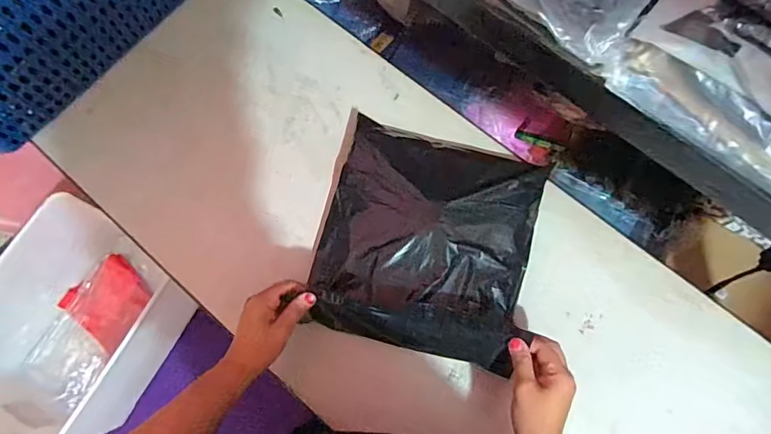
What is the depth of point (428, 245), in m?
0.582
